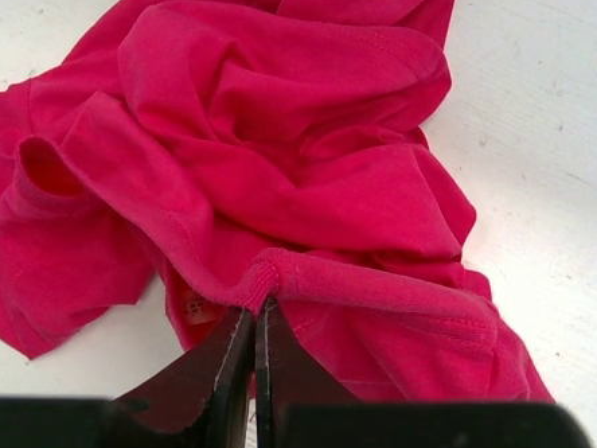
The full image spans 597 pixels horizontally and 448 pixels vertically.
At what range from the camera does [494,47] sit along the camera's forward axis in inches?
13.35

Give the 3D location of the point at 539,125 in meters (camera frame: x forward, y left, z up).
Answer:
(0.328, -0.147, 0.060)

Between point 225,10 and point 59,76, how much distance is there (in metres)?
0.121

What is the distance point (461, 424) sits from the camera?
33 mm

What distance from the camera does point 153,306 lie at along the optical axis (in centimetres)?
31.8

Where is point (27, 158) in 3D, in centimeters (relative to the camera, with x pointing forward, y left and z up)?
(27.6, 14.4, 3.5)

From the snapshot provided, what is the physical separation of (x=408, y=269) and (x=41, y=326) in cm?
21.0

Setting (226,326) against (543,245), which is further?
(543,245)

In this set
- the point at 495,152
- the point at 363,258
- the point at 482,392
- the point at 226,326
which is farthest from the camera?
the point at 495,152

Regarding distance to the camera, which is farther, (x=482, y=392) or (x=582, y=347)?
(x=582, y=347)

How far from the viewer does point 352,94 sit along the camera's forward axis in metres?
0.286

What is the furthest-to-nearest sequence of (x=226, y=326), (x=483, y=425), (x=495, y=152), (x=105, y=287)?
1. (x=495, y=152)
2. (x=105, y=287)
3. (x=226, y=326)
4. (x=483, y=425)

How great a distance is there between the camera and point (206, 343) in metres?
0.103

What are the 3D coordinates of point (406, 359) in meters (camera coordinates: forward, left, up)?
(0.233, -0.048, -0.060)

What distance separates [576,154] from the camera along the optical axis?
0.324 metres

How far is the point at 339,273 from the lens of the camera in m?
0.185

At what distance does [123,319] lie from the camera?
1.042ft

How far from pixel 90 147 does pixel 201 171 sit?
0.058 meters

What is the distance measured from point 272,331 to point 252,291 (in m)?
0.036

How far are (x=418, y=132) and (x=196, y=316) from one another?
174 millimetres

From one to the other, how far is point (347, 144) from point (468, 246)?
0.095m

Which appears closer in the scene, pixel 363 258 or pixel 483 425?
pixel 483 425

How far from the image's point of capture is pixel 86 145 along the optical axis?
0.883ft
